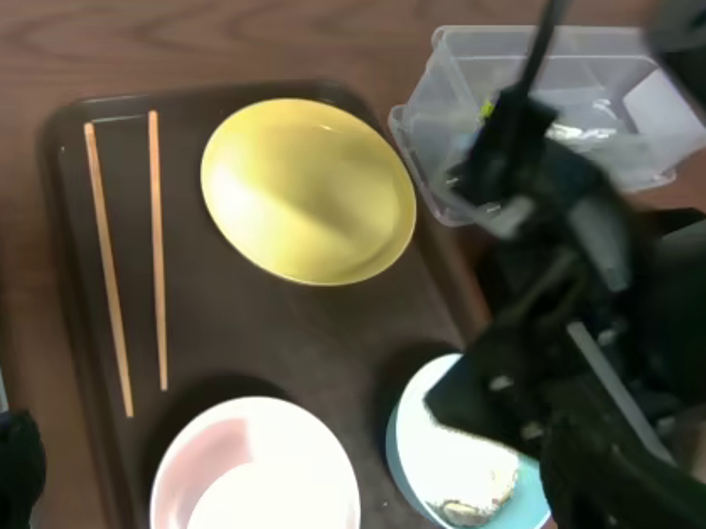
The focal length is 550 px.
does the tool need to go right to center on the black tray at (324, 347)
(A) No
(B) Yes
B
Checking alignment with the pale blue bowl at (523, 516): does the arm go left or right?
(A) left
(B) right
B
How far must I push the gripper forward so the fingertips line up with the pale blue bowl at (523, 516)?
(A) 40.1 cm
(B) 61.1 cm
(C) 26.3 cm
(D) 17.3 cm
D
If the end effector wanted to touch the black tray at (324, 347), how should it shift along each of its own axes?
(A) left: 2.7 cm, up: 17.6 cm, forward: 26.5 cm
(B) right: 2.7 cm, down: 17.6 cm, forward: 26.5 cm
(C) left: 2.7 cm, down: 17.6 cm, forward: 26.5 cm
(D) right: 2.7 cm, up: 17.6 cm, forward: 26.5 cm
B
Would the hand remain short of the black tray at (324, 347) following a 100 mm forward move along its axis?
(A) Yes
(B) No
A
